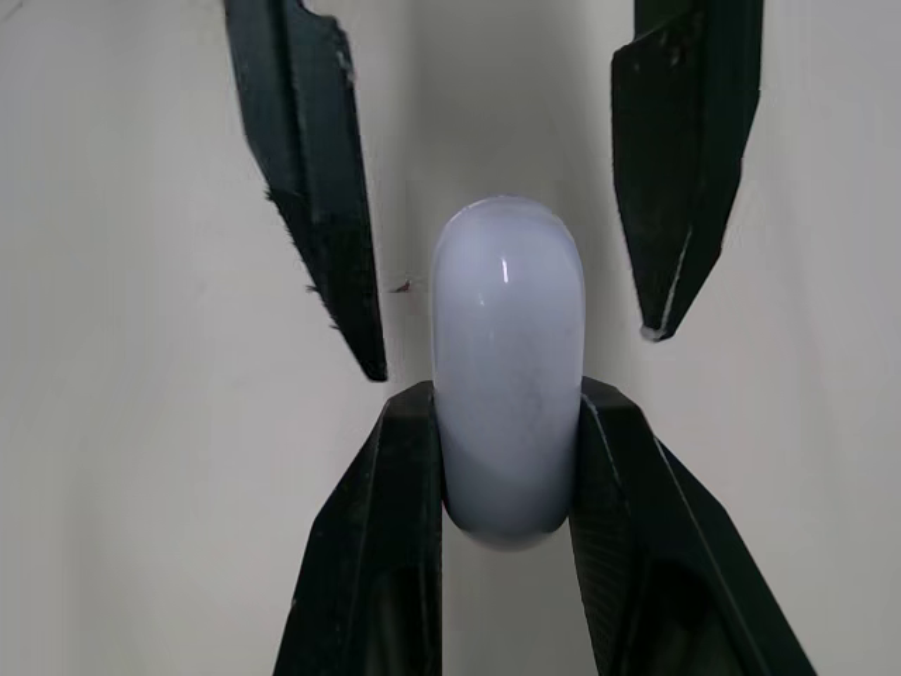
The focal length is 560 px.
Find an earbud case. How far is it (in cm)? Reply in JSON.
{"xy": [507, 309], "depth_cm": 7.1}
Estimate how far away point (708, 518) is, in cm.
6.4
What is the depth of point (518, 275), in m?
0.072
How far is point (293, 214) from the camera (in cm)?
7.5
